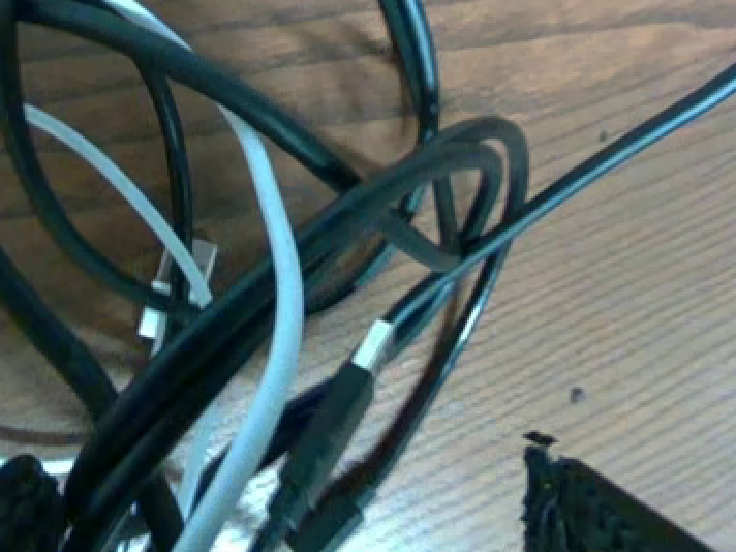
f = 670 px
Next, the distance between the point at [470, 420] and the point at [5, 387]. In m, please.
roughly 0.120 m
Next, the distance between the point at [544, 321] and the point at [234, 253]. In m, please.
roughly 0.092 m
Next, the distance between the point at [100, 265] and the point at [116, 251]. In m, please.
roughly 0.007 m
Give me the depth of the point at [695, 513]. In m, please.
roughly 0.216 m
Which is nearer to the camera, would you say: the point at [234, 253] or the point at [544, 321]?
the point at [234, 253]
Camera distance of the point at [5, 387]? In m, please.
roughly 0.148 m
